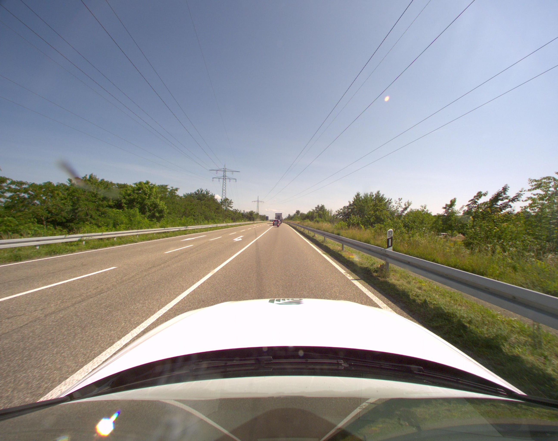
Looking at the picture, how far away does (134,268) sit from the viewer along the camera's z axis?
6617 mm

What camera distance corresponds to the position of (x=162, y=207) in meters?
25.5

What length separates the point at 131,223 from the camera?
65.4 ft

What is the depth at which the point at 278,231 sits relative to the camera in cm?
2569

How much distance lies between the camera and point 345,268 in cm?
633

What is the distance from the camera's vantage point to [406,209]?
91.2ft

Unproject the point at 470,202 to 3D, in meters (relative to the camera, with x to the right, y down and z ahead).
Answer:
(15.23, -1.31, 16.91)

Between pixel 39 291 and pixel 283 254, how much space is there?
22.8 ft

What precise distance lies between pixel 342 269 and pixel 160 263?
6.32 meters

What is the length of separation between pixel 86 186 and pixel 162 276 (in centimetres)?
2263

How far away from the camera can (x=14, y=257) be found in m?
7.59

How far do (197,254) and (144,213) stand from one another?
22.4 meters

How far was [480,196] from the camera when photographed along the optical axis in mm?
16767

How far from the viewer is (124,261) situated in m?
7.79

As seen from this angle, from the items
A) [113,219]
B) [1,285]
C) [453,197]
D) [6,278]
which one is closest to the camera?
[1,285]

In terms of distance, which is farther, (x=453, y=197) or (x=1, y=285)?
(x=453, y=197)

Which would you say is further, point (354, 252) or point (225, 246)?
point (225, 246)

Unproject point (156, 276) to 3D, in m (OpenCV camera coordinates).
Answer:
(-3.45, 1.53, 5.72)

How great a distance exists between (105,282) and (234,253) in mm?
4860

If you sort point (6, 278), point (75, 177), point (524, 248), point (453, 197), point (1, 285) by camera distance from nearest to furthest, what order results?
1. point (1, 285)
2. point (6, 278)
3. point (524, 248)
4. point (453, 197)
5. point (75, 177)

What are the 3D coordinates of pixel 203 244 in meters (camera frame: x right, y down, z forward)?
(-4.89, 1.56, 12.82)

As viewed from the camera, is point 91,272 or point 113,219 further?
point 113,219

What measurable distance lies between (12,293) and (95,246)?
25.0 ft
